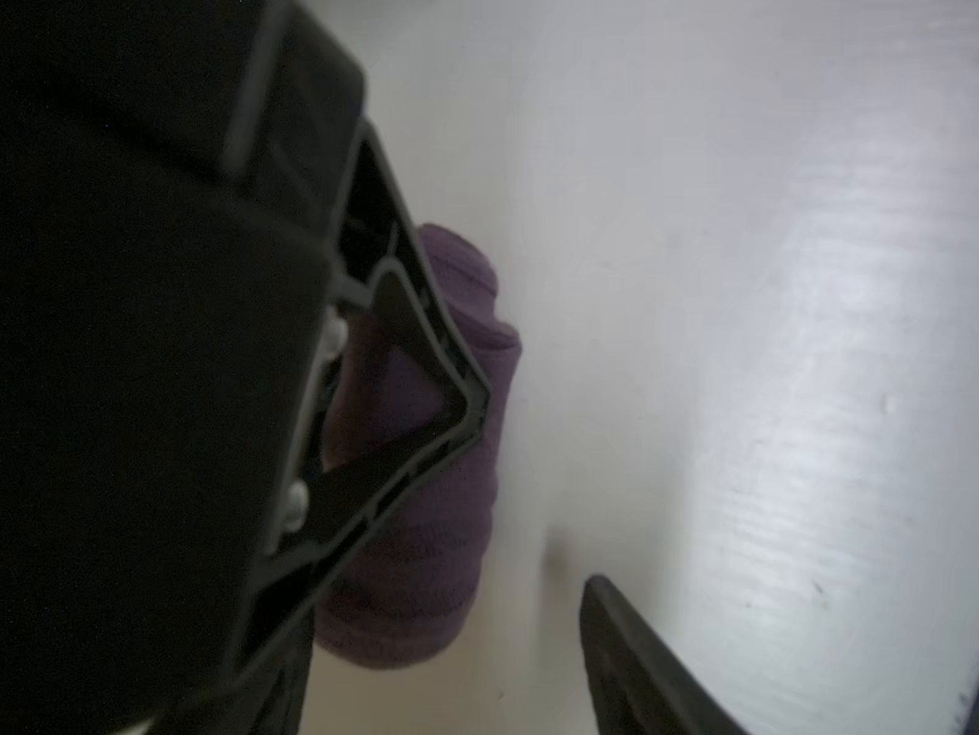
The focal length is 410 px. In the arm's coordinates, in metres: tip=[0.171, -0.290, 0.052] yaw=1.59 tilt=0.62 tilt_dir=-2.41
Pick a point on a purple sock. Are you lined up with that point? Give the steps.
Purple sock: pixel (394, 608)
Where the gripper would land if it went straight down: (466, 575)
Error right in the image ≈ -0.014 m
Error up in the image ≈ -0.005 m
Image right, in the arm's axes = (cos(yaw), sin(yaw)) = (cos(1.59), sin(1.59)) = (-0.019, 1.000)
Image up, in the arm's axes = (-sin(yaw), cos(yaw)) = (-1.000, -0.019)
Move = error right × image right + error up × image up = -0.014 × (-0.019, 1.000) + (-0.005) × (-1.000, -0.019) = (0.005, -0.014) m
Goal = tip + move = (0.171, -0.290) + (0.005, -0.014) = (0.176, -0.304) m
Length of the move = √(0.005² + (-0.014)²) = 0.015 m
Lined up (within 0.02 m)? 0.015 < 0.02, so yes
